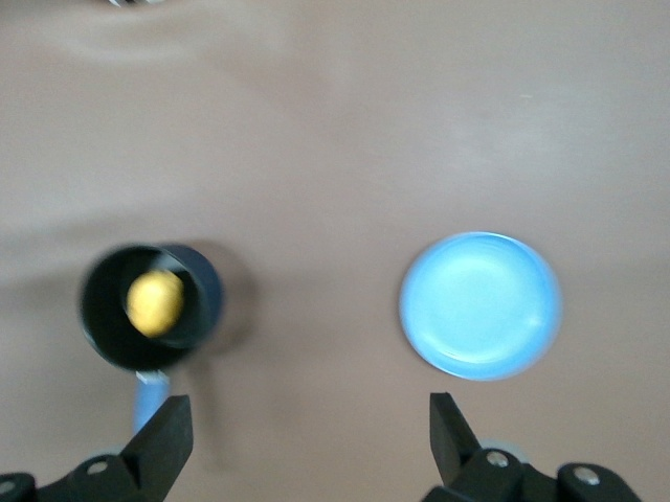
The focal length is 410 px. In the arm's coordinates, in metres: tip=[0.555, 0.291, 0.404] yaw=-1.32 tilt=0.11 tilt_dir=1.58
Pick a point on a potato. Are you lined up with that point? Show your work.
Potato: pixel (154, 303)
Spot straight below the gripper: (358, 269)
Offset right in the picture ~ -0.273 m
Offset up in the picture ~ -0.039 m
Picture right, in the arm's axes = (cos(yaw), sin(yaw)) = (cos(-1.32), sin(-1.32)) = (0.248, -0.969)
Picture up, in the arm's axes = (-sin(yaw), cos(yaw)) = (0.969, 0.248)
Move = offset right * picture right + offset up * picture up = -0.273 * (0.248, -0.969) + (-0.039) * (0.969, 0.248) = (-0.105, 0.255) m
Goal = tip + move = (0.555, 0.291) + (-0.105, 0.255) = (0.450, 0.546) m
Length of the move = sqrt((-0.105)**2 + 0.255**2) = 0.276 m
Lined up (within 0.02 m)? 0.276 >= 0.02, so no
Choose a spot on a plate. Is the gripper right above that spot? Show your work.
Plate: pixel (482, 305)
Spot straight below the gripper: (358, 269)
Offset right in the picture ~ 0.167 m
Offset up in the picture ~ -0.049 m
Picture right, in the arm's axes = (cos(yaw), sin(yaw)) = (cos(-1.32), sin(-1.32)) = (0.248, -0.969)
Picture up, in the arm's axes = (-sin(yaw), cos(yaw)) = (0.969, 0.248)
Move = offset right * picture right + offset up * picture up = 0.167 * (0.248, -0.969) + (-0.049) * (0.969, 0.248) = (-0.006, -0.174) m
Goal = tip + move = (0.555, 0.291) + (-0.006, -0.174) = (0.549, 0.117) m
Length of the move = sqrt((-0.006)**2 + (-0.174)**2) = 0.174 m
Lined up (within 0.02 m)? 0.174 >= 0.02, so no
